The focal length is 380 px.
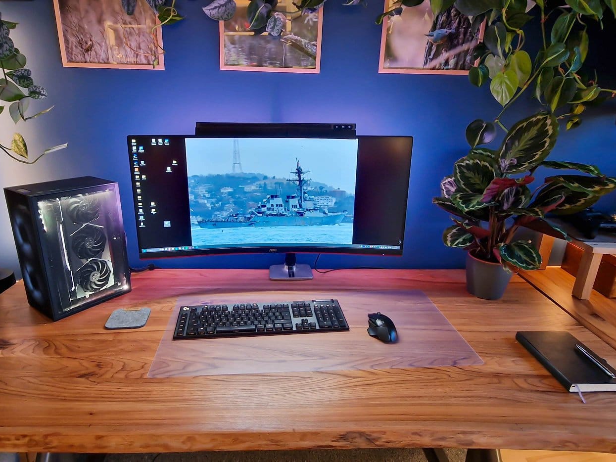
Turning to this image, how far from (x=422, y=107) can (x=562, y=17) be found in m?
0.42

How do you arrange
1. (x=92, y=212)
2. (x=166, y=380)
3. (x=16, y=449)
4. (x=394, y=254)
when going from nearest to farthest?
(x=16, y=449) < (x=166, y=380) < (x=92, y=212) < (x=394, y=254)

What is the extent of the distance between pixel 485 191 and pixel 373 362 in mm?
523

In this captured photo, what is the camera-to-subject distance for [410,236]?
1.46 m

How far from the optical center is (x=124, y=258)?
3.69 ft

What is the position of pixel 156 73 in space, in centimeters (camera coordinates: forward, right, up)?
(119, -49, 51)

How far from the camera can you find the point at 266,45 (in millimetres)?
1187

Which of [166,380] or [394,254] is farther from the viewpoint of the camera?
[394,254]

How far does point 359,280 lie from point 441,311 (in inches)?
11.4

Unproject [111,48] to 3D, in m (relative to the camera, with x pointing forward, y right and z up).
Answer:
(1.14, -0.62, 0.57)

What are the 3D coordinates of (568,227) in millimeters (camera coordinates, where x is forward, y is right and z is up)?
(1283, 850, 12)

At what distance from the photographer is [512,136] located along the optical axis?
1033mm

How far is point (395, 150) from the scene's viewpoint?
1.15 m

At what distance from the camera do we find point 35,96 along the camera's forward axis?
1.03m

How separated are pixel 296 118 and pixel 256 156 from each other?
9.7 inches

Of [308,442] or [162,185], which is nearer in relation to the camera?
[308,442]

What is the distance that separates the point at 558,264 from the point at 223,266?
129cm

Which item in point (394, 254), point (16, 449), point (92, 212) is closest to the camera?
point (16, 449)

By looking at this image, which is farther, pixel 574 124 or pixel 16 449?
pixel 574 124

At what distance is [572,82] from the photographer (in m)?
1.05

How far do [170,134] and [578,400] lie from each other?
1218 millimetres

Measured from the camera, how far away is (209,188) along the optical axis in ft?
3.73

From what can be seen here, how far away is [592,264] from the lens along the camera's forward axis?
1188 millimetres
